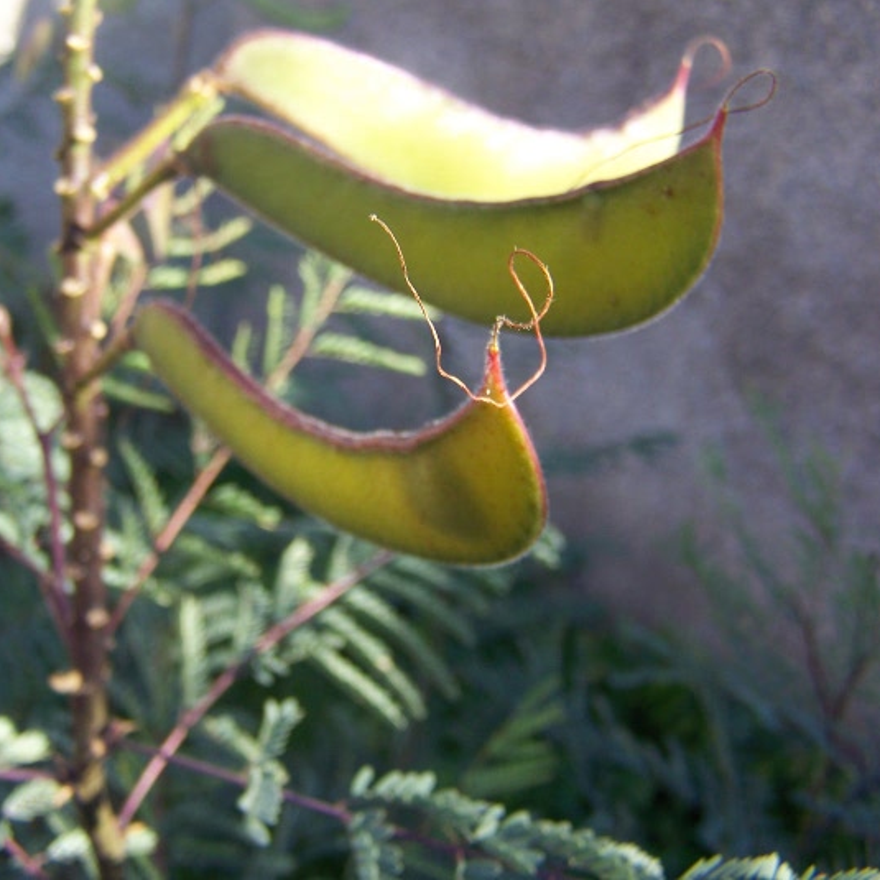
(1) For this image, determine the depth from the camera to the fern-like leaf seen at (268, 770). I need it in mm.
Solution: 237 mm.
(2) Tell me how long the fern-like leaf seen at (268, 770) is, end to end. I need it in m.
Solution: 0.025 m.
